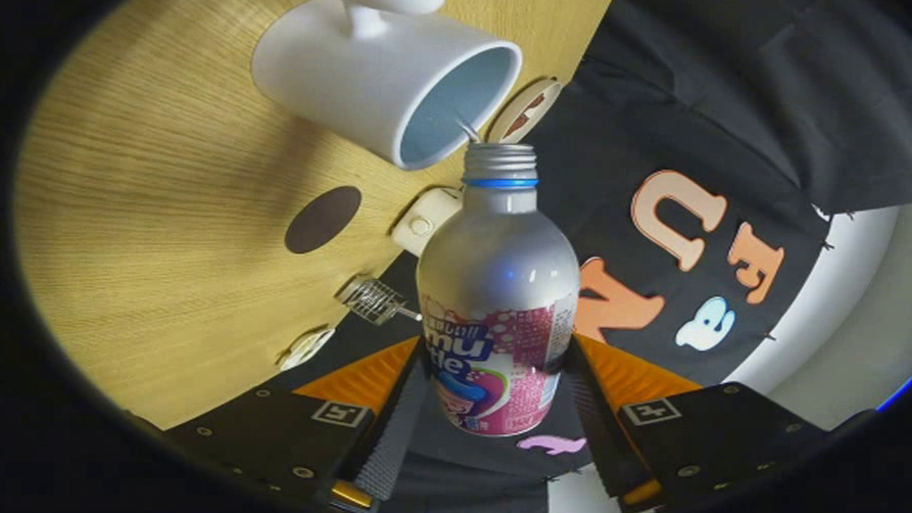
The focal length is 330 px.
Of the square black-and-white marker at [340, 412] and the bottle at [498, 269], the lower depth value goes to the square black-and-white marker.
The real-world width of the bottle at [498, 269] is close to 6.0 centimetres.
